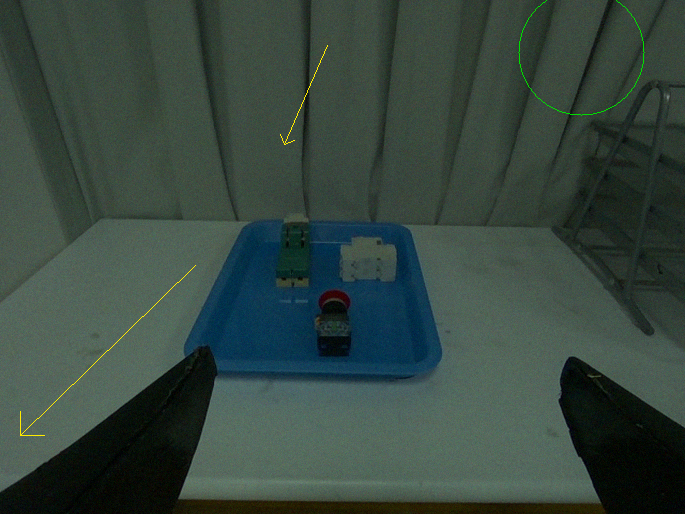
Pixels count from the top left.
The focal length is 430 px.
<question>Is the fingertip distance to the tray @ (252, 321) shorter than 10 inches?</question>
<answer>Nope.</answer>
